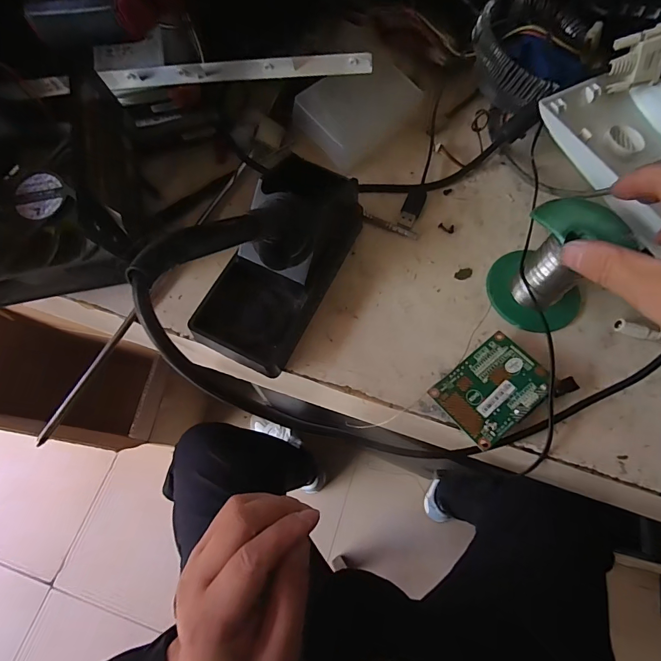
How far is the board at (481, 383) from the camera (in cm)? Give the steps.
Endpoints: (456, 424), (531, 357)
Physical size: about 6.9 cm
Size in pixels = sqrt((531 - 456)^2 + (424 - 357)^2) = 101 px
Focal length: about 390 px
Depth = focal length * physical size / size in pixels = 390 * 6.9 / 101 = 26.6 cm
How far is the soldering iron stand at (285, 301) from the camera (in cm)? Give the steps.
Endpoints: (328, 170), (232, 359)
Physical size: about 14.9 cm
Size in pixels = sqrt((328 - 232)^2 + (359 - 170)^2) = 212 px
Depth = focal length * physical size / size in pixels = 390 * 14.9 / 212 = 27.4 cm
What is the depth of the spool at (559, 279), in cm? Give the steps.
Endpoints: (608, 207), (503, 318)
Physical size: about 10.8 cm
Size in pixels = sqrt((608 - 503)^2 + (318 - 207)^2) = 153 px
Depth = focal length * physical size / size in pixels = 390 * 10.8 / 153 = 27.5 cm
